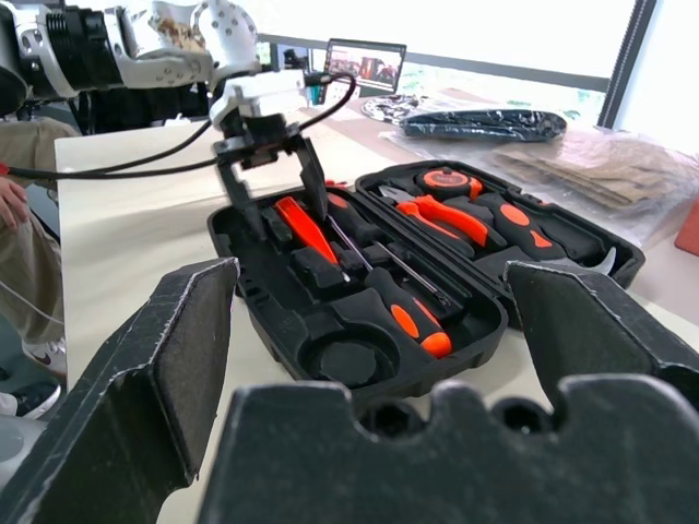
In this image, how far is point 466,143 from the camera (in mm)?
638

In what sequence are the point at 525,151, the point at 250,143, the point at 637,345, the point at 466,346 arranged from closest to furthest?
1. the point at 637,345
2. the point at 466,346
3. the point at 250,143
4. the point at 525,151

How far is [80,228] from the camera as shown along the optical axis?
41.5cm

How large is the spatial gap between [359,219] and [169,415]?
322mm

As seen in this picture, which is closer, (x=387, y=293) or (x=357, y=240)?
(x=387, y=293)

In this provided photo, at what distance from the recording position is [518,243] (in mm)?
351

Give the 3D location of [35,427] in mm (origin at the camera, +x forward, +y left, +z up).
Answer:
(392, 286, -155)

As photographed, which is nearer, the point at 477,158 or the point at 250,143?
the point at 250,143

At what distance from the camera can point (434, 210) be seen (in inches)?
15.72

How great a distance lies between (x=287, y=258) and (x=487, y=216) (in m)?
0.18

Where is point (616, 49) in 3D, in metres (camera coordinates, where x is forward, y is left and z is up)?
(0.888, -0.563, 0.437)

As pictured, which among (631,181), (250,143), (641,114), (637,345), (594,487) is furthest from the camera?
(641,114)

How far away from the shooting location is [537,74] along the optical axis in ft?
3.30

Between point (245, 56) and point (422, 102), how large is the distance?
57.1 centimetres

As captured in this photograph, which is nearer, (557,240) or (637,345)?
(637,345)

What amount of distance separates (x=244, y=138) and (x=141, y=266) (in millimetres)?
139

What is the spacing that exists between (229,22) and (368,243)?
20.9cm

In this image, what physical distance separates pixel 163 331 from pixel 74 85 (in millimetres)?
352

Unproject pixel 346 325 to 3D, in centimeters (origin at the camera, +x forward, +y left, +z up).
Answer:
(27.3, -0.1, -4.2)

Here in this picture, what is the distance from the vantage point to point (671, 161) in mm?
513

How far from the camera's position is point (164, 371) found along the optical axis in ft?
0.20

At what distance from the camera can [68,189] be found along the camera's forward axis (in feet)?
1.62

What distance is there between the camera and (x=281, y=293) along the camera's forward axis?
0.32 metres
